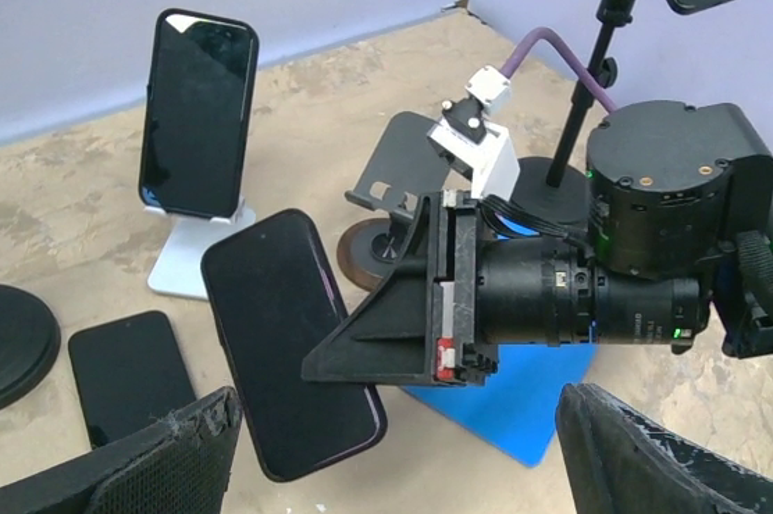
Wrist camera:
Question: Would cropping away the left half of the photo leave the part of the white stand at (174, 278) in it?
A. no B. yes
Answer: A

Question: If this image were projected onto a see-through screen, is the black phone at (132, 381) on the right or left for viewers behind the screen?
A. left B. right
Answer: B

